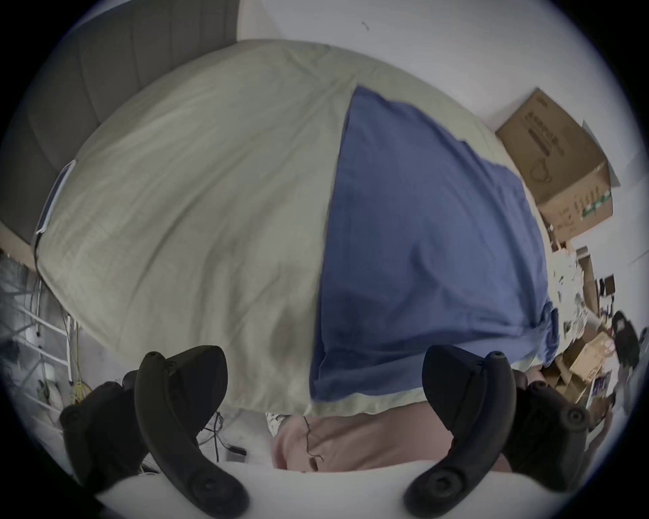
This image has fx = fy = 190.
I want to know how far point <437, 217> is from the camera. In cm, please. 20.3 cm
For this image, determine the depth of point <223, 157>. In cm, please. 16.6 cm
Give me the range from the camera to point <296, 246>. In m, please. 0.153 m
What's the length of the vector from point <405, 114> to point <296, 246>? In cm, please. 37.4 cm
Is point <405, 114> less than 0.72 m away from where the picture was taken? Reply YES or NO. YES
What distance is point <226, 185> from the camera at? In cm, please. 15.7 cm
